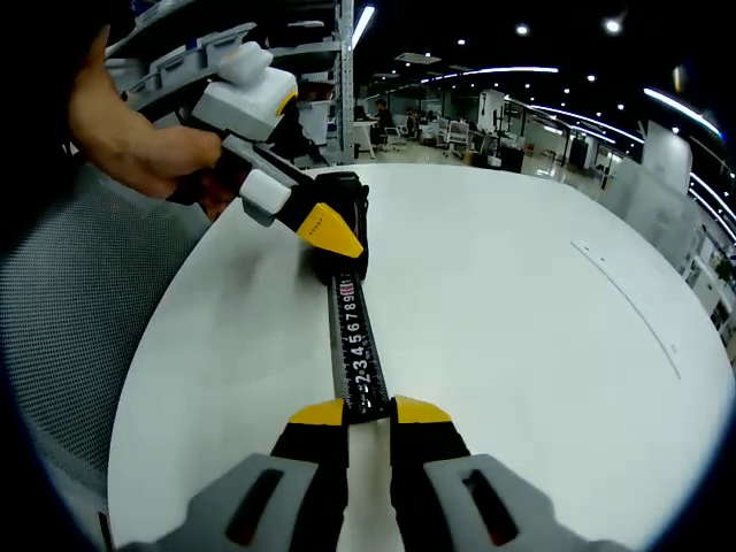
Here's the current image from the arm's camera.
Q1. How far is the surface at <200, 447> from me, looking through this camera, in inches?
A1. 3.8 inches

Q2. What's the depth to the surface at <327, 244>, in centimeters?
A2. 17.2 centimeters

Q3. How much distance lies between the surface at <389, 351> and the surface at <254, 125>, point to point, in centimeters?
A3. 18.8 centimeters

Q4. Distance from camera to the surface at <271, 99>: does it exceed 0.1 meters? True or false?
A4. true

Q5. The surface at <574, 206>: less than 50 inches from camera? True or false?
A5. true

